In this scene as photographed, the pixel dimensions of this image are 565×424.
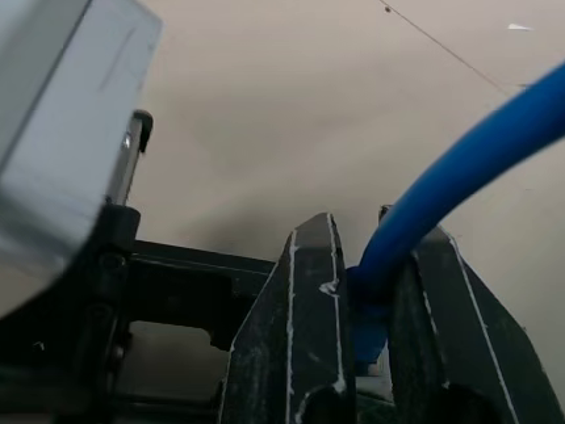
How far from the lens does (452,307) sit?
6.6cm

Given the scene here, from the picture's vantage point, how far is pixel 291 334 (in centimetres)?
6.4

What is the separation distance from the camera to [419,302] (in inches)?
2.66

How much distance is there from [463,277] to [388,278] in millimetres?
11

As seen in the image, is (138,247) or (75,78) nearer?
(75,78)

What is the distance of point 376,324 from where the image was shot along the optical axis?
8.2cm

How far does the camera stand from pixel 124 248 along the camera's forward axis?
0.359 ft

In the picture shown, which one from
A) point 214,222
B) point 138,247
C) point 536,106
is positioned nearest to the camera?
point 536,106

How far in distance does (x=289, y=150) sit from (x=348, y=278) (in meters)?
0.101

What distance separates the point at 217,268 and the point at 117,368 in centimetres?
2.8

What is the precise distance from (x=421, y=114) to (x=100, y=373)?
0.486 ft

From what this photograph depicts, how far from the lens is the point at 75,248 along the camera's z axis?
59 millimetres

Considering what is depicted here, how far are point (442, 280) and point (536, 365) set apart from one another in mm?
15

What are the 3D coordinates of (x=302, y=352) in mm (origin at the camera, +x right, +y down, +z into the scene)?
(2, 16, 62)

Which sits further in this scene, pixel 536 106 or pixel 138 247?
pixel 138 247

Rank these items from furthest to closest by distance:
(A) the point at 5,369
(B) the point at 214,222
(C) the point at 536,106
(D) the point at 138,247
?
(B) the point at 214,222
(D) the point at 138,247
(A) the point at 5,369
(C) the point at 536,106

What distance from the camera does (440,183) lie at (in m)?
0.061

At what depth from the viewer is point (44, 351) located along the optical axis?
3.60 inches

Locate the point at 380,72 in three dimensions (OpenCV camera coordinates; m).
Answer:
(0.041, -0.058, 0.211)

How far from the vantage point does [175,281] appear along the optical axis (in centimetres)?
11.6

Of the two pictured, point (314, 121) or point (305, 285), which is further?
point (314, 121)

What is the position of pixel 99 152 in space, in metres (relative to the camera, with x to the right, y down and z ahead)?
(-0.022, -0.007, 0.063)
